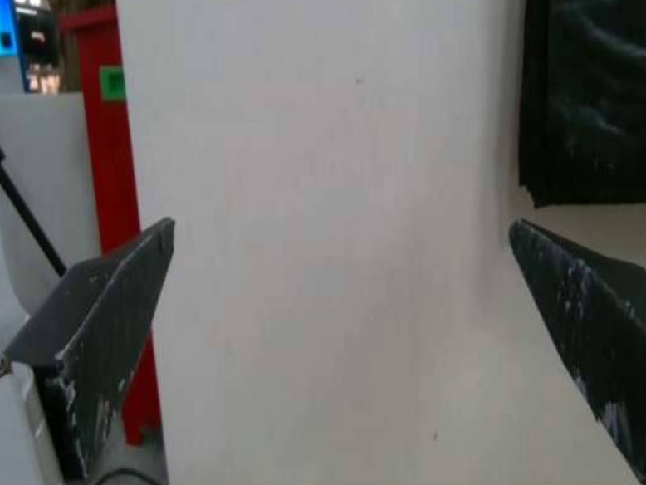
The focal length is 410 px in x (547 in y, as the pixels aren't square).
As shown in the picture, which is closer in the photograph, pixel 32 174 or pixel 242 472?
pixel 242 472

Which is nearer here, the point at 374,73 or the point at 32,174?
the point at 374,73

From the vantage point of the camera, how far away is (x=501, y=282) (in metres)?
0.47

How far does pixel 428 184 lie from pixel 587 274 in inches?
14.16

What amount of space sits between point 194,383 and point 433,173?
0.38m

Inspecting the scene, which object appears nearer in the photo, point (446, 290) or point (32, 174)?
point (446, 290)

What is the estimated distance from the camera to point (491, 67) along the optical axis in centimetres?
40.9

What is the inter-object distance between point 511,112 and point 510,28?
61mm

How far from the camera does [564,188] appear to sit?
376 mm

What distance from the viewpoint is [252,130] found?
1.512 ft

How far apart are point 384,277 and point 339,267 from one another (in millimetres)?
54

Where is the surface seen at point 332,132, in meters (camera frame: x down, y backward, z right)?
(-0.091, -0.448, 0.010)

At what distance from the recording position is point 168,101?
46.7 cm

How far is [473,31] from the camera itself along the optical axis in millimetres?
403

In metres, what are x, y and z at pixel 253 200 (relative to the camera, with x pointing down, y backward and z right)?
(-0.038, -0.482, -0.082)

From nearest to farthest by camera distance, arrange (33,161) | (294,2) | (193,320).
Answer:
(294,2), (193,320), (33,161)

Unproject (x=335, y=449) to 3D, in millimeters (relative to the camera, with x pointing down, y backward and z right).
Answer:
(208, -554, 16)

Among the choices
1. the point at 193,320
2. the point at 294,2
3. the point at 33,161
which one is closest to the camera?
the point at 294,2

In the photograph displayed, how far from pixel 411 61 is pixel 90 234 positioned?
2.300ft

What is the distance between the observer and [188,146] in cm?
47.7

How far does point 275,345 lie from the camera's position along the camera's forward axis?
52.6 centimetres

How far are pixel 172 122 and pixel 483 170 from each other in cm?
35.4

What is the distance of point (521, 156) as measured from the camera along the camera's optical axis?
0.40 meters
